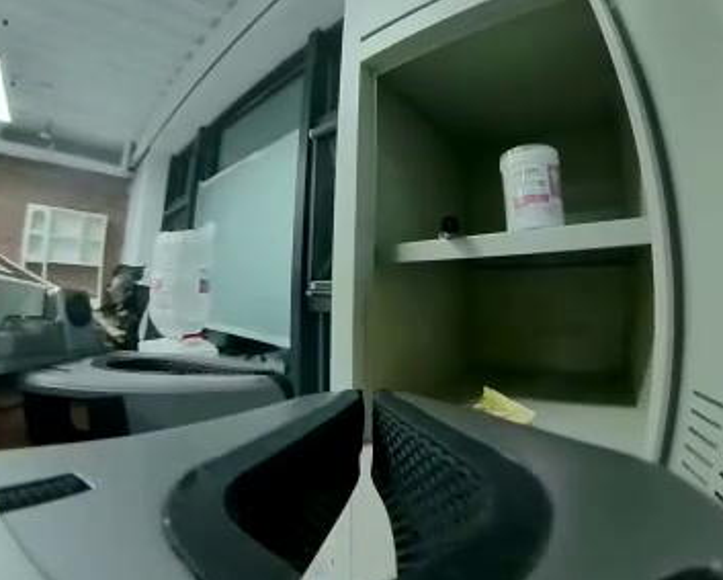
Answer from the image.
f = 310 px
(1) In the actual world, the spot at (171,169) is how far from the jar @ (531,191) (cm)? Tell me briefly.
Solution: About 402.1cm.
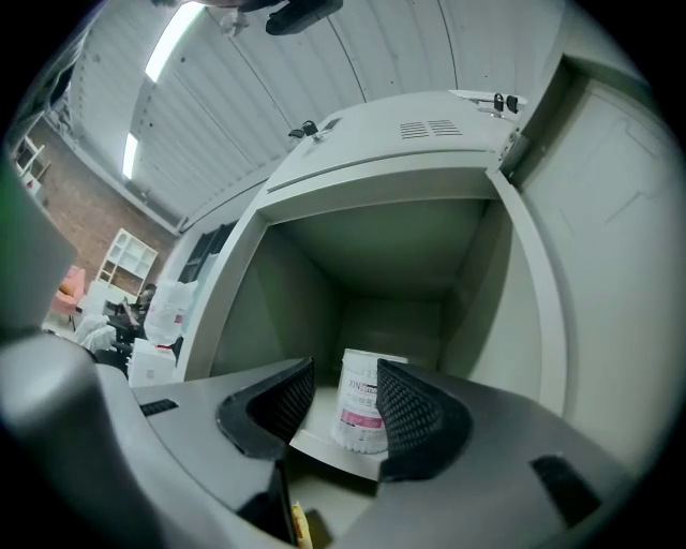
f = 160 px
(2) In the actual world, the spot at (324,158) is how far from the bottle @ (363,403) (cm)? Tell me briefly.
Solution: About 25.3cm.
